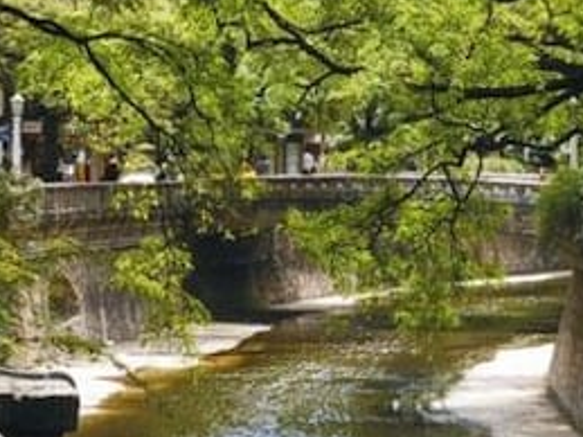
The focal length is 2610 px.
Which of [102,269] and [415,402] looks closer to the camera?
[415,402]

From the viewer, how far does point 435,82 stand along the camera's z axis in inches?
1331

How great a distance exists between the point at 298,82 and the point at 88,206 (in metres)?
17.9

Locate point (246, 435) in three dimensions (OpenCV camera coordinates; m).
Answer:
(-0.71, 3.45, 41.72)

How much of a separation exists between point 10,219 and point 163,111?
252 cm

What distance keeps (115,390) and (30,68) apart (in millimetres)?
10117

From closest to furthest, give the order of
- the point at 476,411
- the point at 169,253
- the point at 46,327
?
the point at 46,327
the point at 169,253
the point at 476,411

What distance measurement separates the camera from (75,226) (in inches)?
2221

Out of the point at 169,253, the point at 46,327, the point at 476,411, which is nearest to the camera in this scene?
the point at 46,327

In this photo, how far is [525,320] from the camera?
64.9m

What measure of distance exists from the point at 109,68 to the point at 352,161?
714 cm

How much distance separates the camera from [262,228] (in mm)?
73135

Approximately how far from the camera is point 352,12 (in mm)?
31600

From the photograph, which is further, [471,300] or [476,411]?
[471,300]

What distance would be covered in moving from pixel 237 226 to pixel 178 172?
5.63 meters

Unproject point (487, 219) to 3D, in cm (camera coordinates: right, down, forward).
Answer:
(274, 2, 3653)

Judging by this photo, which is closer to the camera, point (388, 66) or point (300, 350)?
point (388, 66)

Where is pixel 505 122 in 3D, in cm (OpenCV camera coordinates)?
(282, -126, 3438)

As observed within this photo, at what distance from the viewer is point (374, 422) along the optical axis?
145 ft

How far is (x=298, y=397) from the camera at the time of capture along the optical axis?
4761cm

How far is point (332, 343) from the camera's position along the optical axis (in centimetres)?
6055

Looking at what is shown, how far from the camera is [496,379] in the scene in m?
50.8

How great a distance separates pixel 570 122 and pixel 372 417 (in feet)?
28.8
